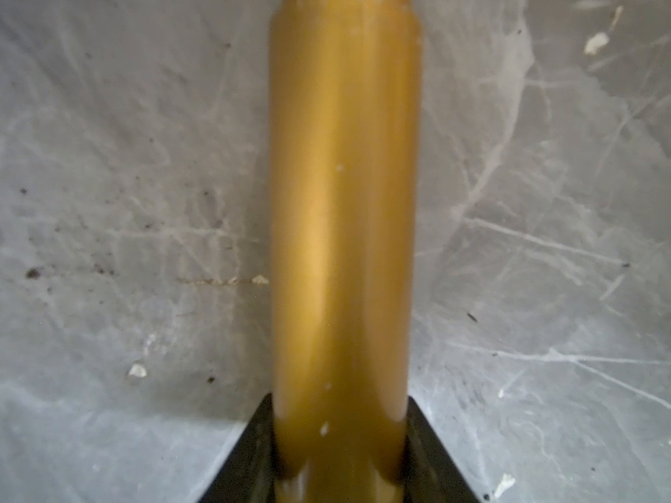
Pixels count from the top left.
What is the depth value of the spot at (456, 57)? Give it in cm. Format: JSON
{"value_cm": 8.1}
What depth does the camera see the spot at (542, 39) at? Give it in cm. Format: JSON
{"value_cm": 8.4}
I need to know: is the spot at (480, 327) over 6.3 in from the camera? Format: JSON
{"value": false}
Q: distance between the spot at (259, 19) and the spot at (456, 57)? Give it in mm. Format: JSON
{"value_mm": 52}
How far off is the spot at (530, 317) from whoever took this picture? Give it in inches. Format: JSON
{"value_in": 4.2}
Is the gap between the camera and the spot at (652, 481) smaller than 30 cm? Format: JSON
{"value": true}
